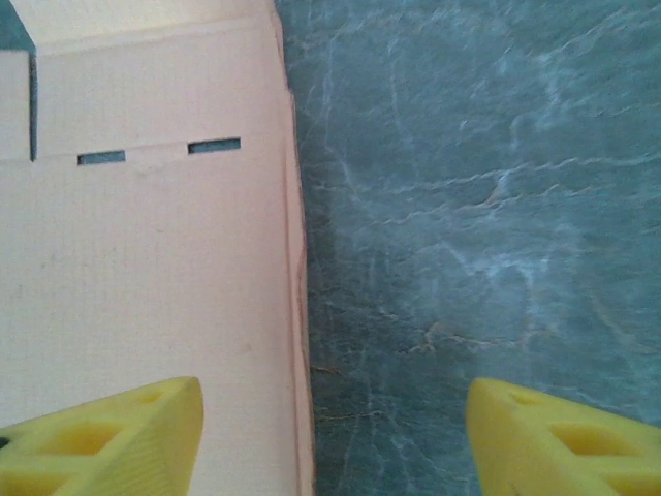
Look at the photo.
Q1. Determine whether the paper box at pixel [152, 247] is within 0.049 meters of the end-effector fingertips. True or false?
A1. False.

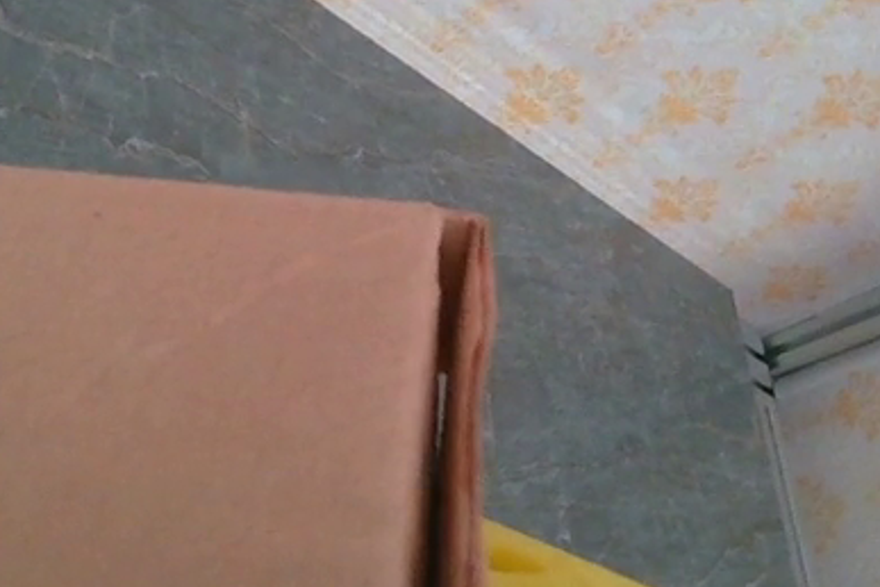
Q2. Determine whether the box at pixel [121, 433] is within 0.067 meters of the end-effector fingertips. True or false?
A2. True.

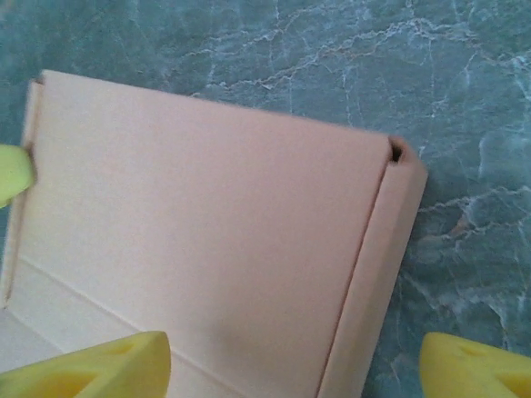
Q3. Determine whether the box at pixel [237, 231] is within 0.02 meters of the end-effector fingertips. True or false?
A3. False.

